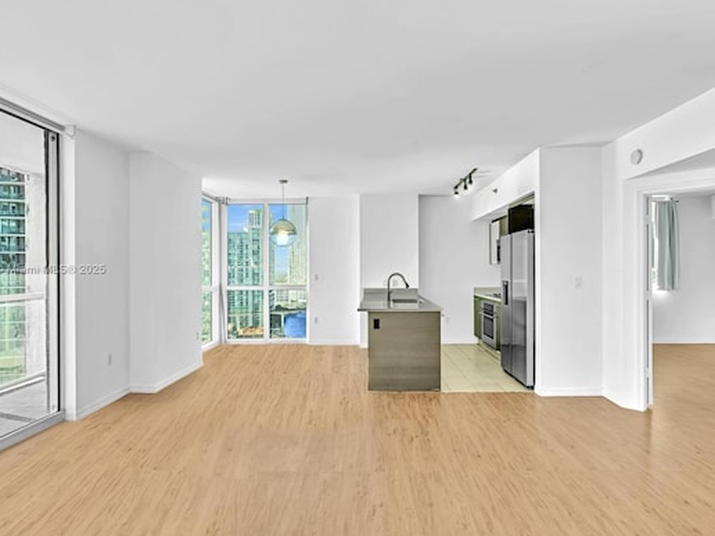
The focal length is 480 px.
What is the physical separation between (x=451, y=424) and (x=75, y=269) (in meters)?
3.67

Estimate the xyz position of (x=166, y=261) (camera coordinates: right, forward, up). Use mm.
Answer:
(-2242, 5710, 80)

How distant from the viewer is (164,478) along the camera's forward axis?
10.3 feet

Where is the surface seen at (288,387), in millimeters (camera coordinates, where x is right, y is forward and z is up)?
(-797, 5606, -1393)

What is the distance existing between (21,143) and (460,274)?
6.39 m

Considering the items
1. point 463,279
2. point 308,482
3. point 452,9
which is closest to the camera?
point 452,9

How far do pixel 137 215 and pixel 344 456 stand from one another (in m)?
3.60

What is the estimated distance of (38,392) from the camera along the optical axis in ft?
14.0

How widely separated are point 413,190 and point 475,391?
141 inches

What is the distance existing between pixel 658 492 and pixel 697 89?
271 centimetres

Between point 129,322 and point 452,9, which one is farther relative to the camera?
point 129,322

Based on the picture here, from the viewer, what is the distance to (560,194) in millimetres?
4962

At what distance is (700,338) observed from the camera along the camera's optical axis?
8.02 meters

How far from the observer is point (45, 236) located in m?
4.36

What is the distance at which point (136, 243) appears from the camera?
5.39 meters

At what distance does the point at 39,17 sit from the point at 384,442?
11.2 ft

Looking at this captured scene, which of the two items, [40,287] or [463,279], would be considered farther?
[463,279]

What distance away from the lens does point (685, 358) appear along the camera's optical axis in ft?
22.6

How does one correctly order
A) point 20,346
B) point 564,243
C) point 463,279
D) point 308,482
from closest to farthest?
point 308,482, point 20,346, point 564,243, point 463,279

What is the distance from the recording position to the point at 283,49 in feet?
8.93

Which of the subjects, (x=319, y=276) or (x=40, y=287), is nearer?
(x=40, y=287)

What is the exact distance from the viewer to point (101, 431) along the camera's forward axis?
409 centimetres

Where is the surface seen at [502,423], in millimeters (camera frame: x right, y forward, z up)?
(1271, 4149, -1361)
